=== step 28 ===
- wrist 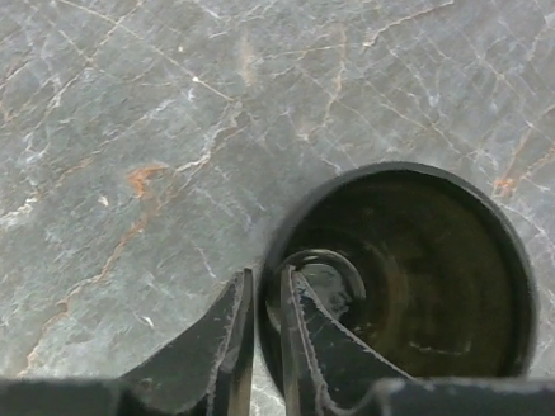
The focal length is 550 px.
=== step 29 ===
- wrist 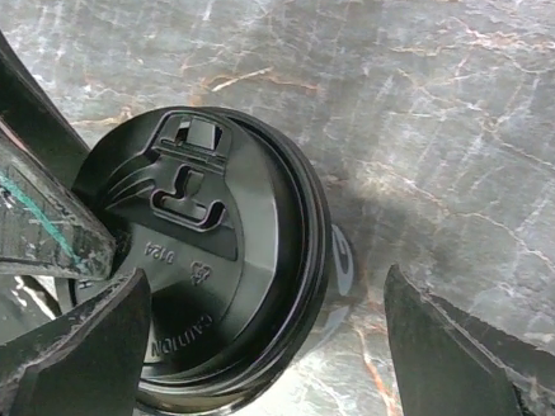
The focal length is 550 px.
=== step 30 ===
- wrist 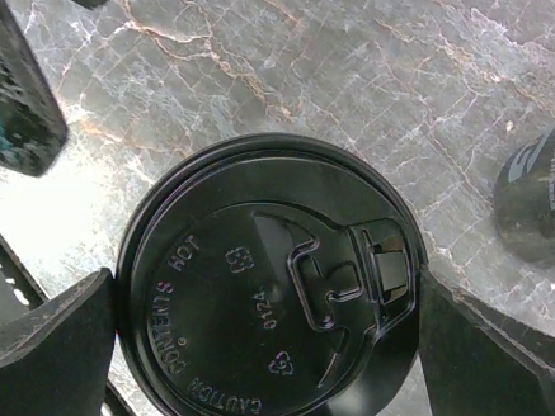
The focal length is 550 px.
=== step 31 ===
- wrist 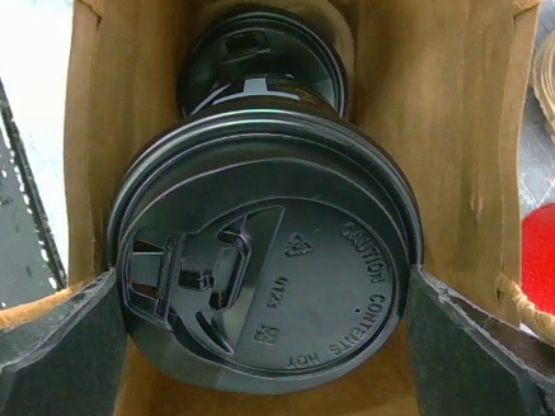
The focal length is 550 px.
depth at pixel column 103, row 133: 15.8 centimetres.
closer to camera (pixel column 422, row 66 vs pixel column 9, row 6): Pixel column 422, row 66.
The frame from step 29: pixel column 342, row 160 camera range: 25.0 centimetres.
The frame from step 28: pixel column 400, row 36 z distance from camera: 28.5 centimetres.
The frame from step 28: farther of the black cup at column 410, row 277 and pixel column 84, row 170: Pixel column 84, row 170.
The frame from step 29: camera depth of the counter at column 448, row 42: 23.7 centimetres.
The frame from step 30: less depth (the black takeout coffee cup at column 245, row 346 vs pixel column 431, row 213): The black takeout coffee cup at column 245, row 346.
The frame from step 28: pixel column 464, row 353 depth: 18.8 centimetres.
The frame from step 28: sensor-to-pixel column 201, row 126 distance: 26.7 centimetres.
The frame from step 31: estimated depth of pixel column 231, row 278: 14.2 centimetres.
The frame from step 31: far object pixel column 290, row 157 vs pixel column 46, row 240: Pixel column 46, row 240.
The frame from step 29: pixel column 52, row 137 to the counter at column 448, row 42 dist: 16.5 centimetres.
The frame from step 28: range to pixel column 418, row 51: 28.5 centimetres.
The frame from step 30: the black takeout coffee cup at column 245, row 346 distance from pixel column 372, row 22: 18.6 centimetres.
